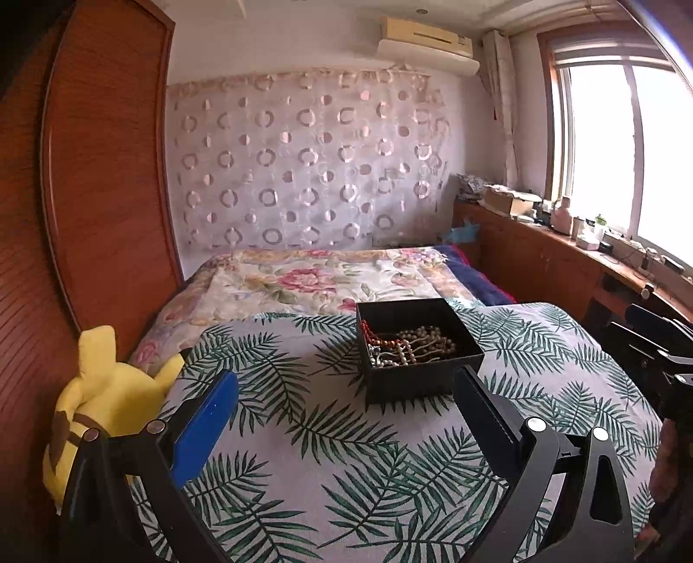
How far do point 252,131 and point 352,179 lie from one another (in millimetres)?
887

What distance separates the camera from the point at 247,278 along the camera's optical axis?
3.878 feet

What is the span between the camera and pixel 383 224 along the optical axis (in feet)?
7.111

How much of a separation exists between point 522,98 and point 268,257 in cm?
233.2

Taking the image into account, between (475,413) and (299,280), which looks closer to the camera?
(475,413)

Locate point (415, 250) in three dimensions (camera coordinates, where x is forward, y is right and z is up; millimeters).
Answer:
(1523, 406, 258)

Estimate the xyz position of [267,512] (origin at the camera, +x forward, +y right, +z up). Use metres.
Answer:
(0.160, -0.066, -0.182)

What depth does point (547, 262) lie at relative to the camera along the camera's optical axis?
1223mm

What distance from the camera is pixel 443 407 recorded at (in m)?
0.262

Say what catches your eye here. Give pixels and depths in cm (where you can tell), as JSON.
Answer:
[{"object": "floral quilt", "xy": [312, 282], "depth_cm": 119.4}, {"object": "red bead string", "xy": [368, 334]}, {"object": "yellow plush toy", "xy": [100, 403]}, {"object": "wooden sideboard", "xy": [563, 260], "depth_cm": 109.5}, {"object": "wooden wardrobe", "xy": [65, 217]}, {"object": "black open box", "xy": [418, 373], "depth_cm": 25.2}]

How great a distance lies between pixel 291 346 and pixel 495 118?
2.466 meters

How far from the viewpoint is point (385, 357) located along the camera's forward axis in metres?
0.308

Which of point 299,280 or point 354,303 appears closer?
point 354,303

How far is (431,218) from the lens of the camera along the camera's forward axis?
85.39 inches

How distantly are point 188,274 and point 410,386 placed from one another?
235.2 centimetres

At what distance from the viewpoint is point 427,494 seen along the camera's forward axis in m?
0.175

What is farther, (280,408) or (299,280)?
(299,280)

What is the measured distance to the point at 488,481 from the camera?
17.5 cm
